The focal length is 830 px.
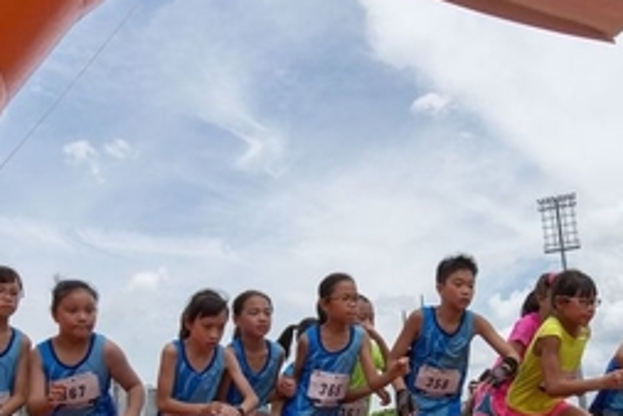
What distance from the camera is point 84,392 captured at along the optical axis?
191 inches

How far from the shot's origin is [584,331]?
510 cm

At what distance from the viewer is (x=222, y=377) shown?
17.3 ft

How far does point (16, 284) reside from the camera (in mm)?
4899

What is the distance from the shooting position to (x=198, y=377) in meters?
5.19

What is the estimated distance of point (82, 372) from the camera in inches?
193

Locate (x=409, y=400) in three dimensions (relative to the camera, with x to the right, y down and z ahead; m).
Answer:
(0.63, 1.24, 5.24)

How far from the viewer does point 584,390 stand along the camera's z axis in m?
4.36

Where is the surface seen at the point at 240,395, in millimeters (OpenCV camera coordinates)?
(-443, 1210, 5402)

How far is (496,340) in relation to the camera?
5228mm

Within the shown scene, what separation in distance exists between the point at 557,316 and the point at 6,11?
344 cm

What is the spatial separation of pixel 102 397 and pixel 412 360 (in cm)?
186

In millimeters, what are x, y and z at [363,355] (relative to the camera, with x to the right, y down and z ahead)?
(338, 953, 5297)

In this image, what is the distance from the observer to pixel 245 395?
4973 mm
